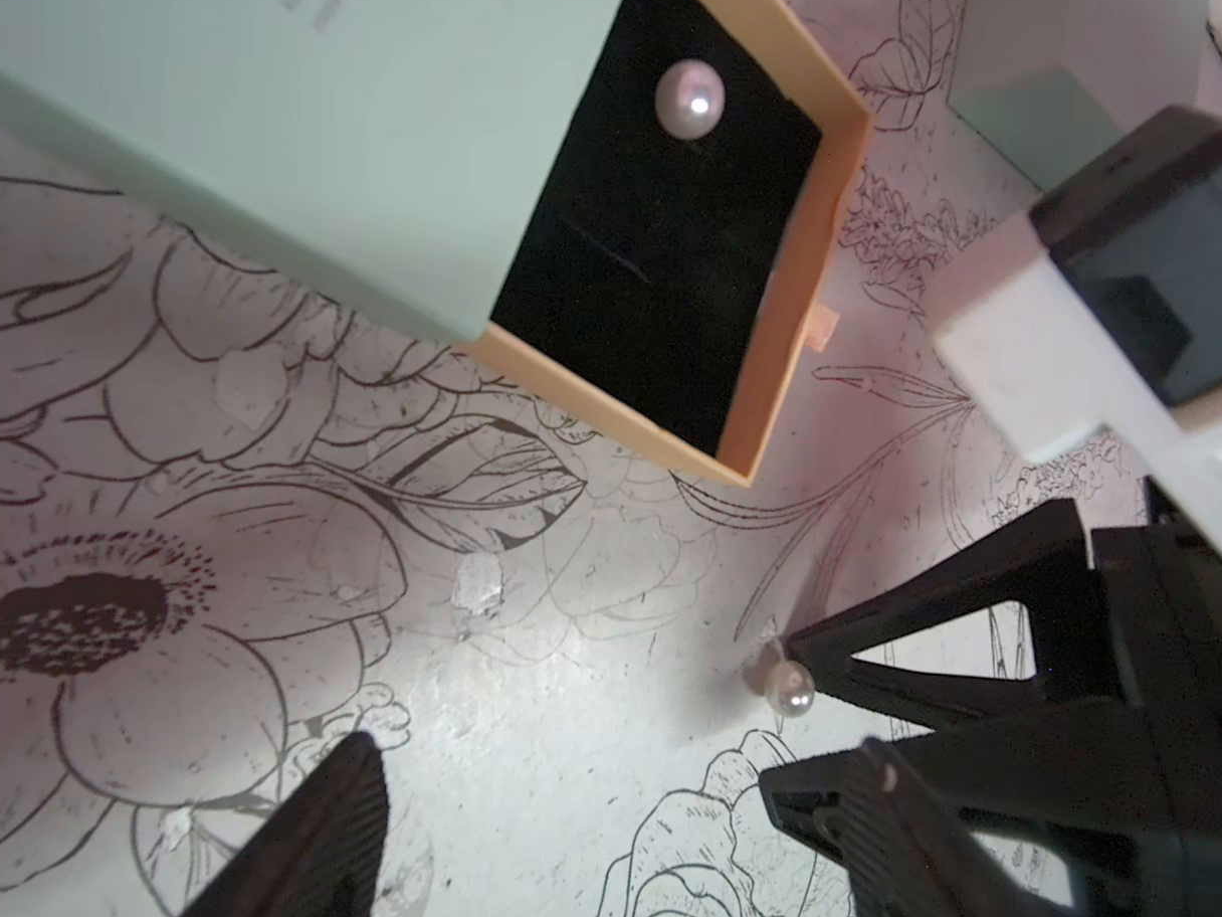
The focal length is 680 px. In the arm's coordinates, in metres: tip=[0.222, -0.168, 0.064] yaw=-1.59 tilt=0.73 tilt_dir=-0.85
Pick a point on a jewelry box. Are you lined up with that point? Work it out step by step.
Jewelry box: pixel (211, 8)
Going straight down, the gripper lands at: (468, 646)
Error right in the picture: about -0.047 m
Error up in the picture: about 0.096 m
Picture right, in the arm's axes = (cos(yaw), sin(yaw)) = (cos(-1.59), sin(-1.59)) = (-0.019, -1.000)
Picture up, in the arm's axes = (-sin(yaw), cos(yaw)) = (1.000, -0.019)
Move = error right * picture right + error up * picture up = -0.047 * (-0.019, -1.000) + 0.096 * (1.000, -0.019) = (0.097, 0.045) m
Goal = tip + move = (0.222, -0.168) + (0.097, 0.045) = (0.319, -0.123) m
Distance to move = sqrt(0.097^2 + 0.045^2) = 0.107 m
Lined up (within 0.02 m)? 0.107 >= 0.02, so no
